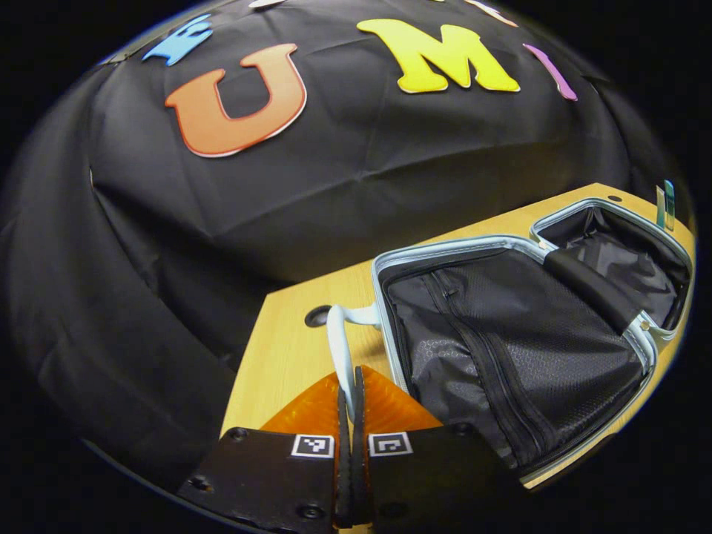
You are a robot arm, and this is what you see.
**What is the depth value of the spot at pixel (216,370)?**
Estimated at 39.6 centimetres.

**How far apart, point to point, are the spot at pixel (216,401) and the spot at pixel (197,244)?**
It's about 39.2 centimetres.

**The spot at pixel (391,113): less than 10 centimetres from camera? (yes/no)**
No

